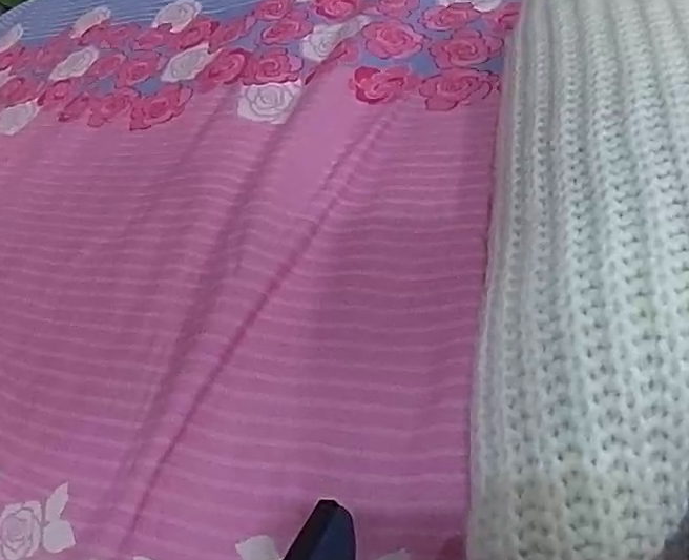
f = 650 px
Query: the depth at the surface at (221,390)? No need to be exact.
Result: About 20 centimetres.
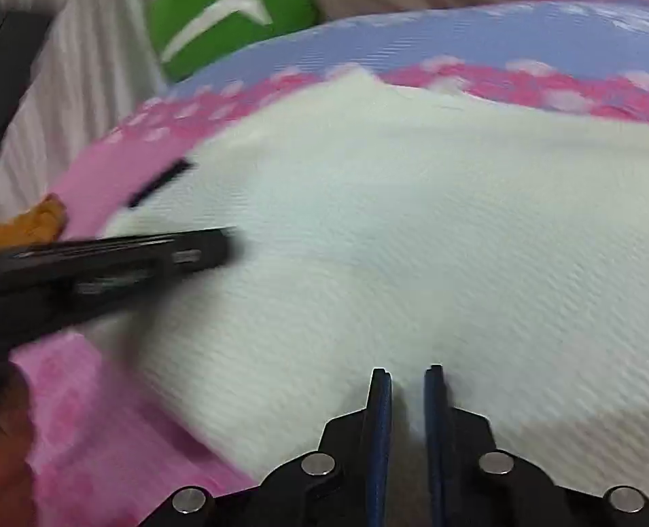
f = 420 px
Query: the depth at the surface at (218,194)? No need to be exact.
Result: About 24 centimetres.
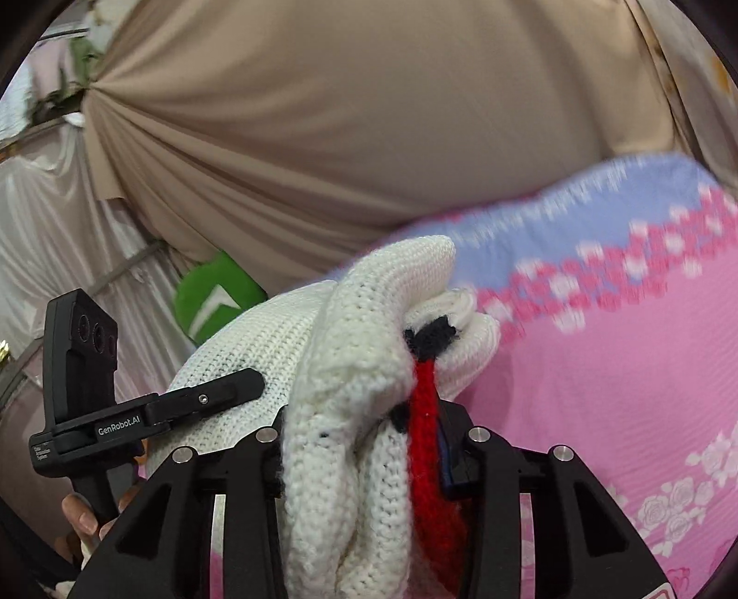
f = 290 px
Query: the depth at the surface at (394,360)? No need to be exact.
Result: About 9 centimetres.
